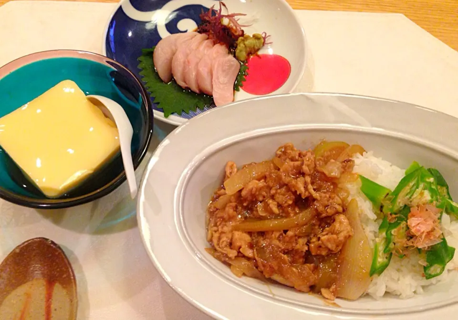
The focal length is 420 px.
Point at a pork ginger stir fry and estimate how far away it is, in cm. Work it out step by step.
Location: (293, 221)
Edge pixels: (220, 187), (371, 257)
Apparent span = sqrt((371 - 220)^2 + (257 - 187)^2) = 166 px
Physical span: about 11.7 cm
Depth = focal length * physical span / apparent span = 420 * 11.7 / 166 = 29.6 cm
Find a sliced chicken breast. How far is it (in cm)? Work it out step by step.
Location: (183, 57)
Edge pixels: (175, 80), (196, 32)
Apparent span = sqrt((196 - 175)^2 + (80 - 32)^2) = 52 px
Physical span: about 5.0 cm
Depth = focal length * physical span / apparent span = 420 * 5.0 / 52 = 40.4 cm
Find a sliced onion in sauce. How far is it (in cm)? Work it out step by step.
Location: (354, 259)
Edge pixels: (351, 299), (355, 200)
Apparent span = sqrt((355 - 351)^2 + (299 - 200)^2) = 99 px
Physical span: about 6.6 cm
Depth = focal length * physical span / apparent span = 420 * 6.6 / 99 = 28.0 cm
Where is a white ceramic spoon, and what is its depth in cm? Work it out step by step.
Location: (123, 133)
Edge pixels: (105, 97), (136, 193)
Apparent span = sqrt((136 - 105)^2 + (193 - 97)^2) = 101 px
Physical span: about 7.4 cm
Depth = focal length * physical span / apparent span = 420 * 7.4 / 101 = 30.8 cm
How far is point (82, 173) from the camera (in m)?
0.297
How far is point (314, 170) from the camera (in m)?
0.311
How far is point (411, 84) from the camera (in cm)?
41.6
